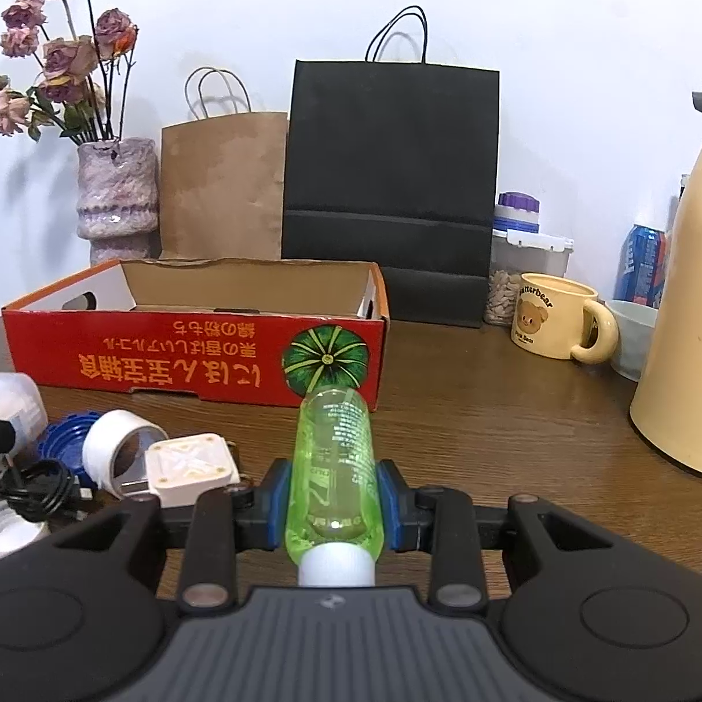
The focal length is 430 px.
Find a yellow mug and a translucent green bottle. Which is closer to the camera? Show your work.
Yellow mug: pixel (556, 311), depth ≈ 40.7 cm
Translucent green bottle: pixel (334, 504), depth ≈ 11.2 cm
Compare the depths: 11.2 < 40.7
Closer to the camera: translucent green bottle
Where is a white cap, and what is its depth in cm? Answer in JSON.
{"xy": [331, 565], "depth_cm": 9.3}
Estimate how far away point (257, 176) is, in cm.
52.9
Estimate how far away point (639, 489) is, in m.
0.223
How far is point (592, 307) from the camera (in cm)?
38.6
